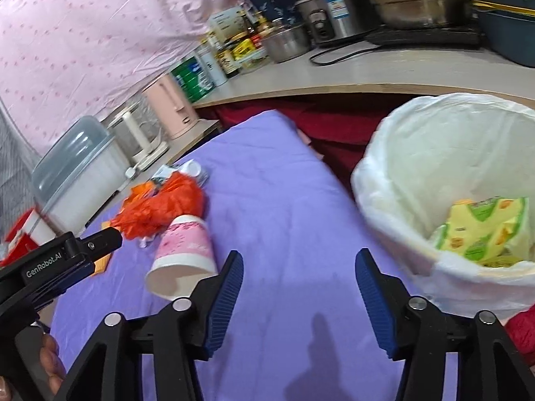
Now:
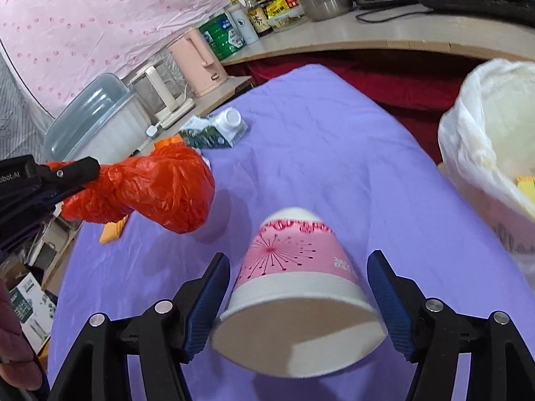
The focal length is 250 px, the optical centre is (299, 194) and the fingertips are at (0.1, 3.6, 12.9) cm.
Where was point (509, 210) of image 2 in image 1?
[397, 243]
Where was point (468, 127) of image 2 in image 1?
[367, 172]
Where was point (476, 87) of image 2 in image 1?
[384, 131]
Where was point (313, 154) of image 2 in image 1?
[253, 200]
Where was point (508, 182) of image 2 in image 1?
[397, 219]
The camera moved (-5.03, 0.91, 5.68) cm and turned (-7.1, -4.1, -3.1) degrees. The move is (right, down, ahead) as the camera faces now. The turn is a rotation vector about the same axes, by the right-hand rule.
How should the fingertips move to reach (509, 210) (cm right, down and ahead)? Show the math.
In image 1: (397, 243)
Lens distortion: too large to triangulate
Depth by eye ≈ 11.8 cm
Right of the camera ≈ 13.5 cm
Down from the camera ≈ 1.0 cm
From the fingertips = (right, down, depth) − fingertips = (13.5, 1.0, 11.8) − (0.1, 3.6, 12.9) = (13.4, -2.6, -1.1) cm
If I closed now, would that point be between the fingertips? no
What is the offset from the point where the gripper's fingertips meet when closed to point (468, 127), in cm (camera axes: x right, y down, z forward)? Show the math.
In image 1: (367, 172)
Lens distortion: too large to triangulate
Depth by eye ≈ 15.8 cm
Right of the camera ≈ 13.2 cm
Down from the camera ≈ -5.3 cm
From the fingertips = (right, down, depth) − fingertips = (13.2, -5.3, 15.8) − (0.1, 3.6, 12.9) = (13.1, -8.9, 2.9) cm
If I closed now, would that point be between the fingertips? no
